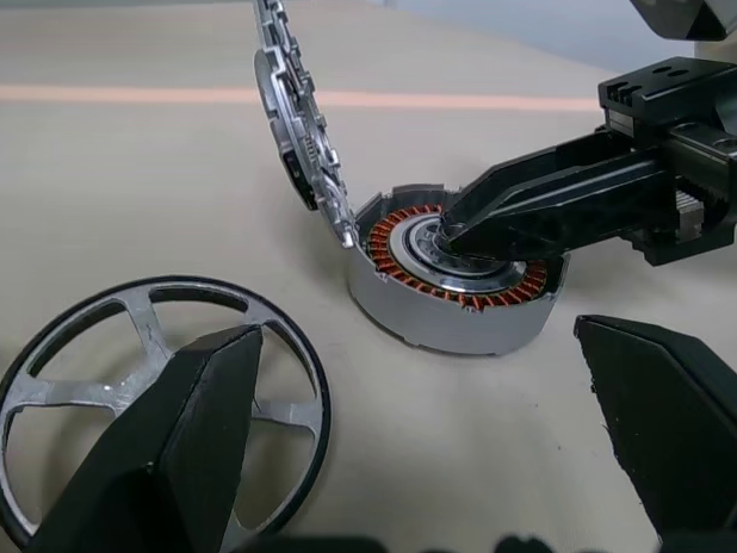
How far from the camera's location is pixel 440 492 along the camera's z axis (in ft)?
0.422

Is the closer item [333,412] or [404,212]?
[333,412]

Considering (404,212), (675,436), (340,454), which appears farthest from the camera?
(404,212)

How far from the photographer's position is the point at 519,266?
0.569ft

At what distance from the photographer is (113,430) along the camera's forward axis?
0.208 ft

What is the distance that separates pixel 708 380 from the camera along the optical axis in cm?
6.8

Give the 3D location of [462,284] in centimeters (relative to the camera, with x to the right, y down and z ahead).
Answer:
(3.3, 0.3, 16.5)

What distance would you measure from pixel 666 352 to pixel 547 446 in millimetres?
81

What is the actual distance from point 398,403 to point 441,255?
0.186 feet

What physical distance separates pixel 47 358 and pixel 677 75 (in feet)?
0.666

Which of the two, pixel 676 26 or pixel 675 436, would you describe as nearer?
pixel 675 436

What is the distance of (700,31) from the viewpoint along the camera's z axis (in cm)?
13.8

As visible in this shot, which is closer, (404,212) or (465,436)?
(465,436)

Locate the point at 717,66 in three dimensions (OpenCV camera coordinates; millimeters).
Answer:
(104, -63, 140)

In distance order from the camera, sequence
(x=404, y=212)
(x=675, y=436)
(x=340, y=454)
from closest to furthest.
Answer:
(x=675, y=436) → (x=340, y=454) → (x=404, y=212)

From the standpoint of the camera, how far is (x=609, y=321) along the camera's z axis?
0.312 feet

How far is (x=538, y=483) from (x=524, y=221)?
0.079 meters

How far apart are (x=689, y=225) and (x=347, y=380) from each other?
0.391 ft

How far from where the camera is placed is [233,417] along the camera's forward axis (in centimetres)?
8.4

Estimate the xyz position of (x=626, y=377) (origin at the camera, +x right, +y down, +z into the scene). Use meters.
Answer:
(0.047, 0.019, 0.086)

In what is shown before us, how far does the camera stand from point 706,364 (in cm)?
7.1

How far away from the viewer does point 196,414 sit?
0.068 meters

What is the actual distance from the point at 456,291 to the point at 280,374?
6.5 centimetres
